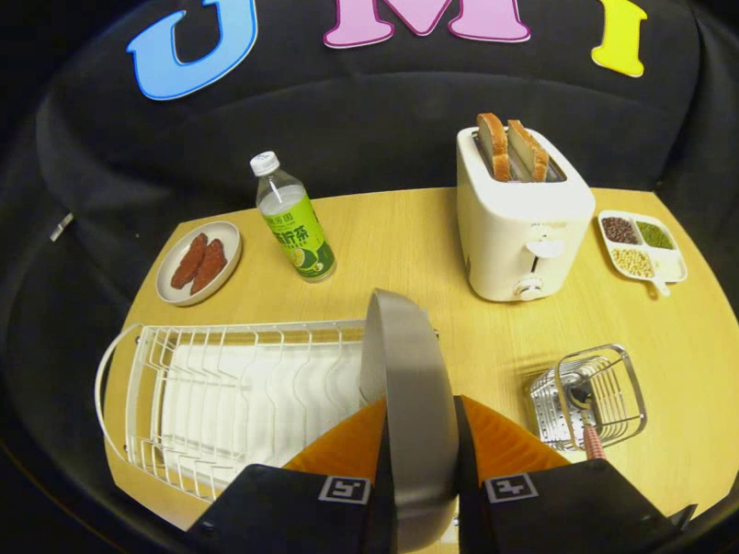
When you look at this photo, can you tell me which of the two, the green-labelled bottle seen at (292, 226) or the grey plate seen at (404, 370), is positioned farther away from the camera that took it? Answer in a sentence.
In this photo, of the green-labelled bottle seen at (292, 226) and the grey plate seen at (404, 370), the more distant one is the green-labelled bottle.
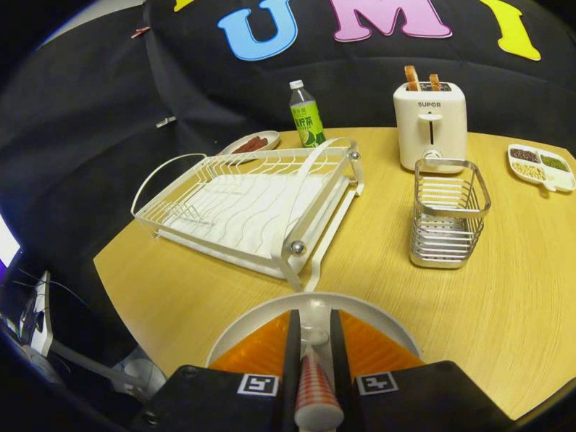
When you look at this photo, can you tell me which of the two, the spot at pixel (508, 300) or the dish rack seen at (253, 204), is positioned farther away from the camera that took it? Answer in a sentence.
In this photo, of the spot at pixel (508, 300) and the dish rack seen at (253, 204), the more distant one is the dish rack seen at (253, 204).
